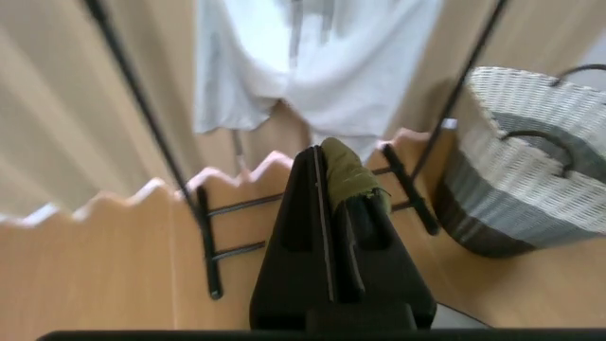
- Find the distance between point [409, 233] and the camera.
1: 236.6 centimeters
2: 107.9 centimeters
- 2
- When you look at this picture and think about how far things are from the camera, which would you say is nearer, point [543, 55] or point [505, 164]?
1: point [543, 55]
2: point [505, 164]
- 2
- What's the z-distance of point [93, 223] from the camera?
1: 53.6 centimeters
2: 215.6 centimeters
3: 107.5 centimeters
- 3
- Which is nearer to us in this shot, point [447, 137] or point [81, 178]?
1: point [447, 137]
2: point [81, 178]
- 2
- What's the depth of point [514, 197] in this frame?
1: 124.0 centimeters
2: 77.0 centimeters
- 2
